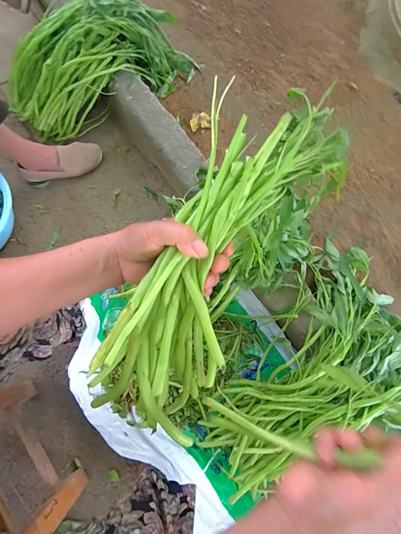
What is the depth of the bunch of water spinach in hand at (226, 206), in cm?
27.1
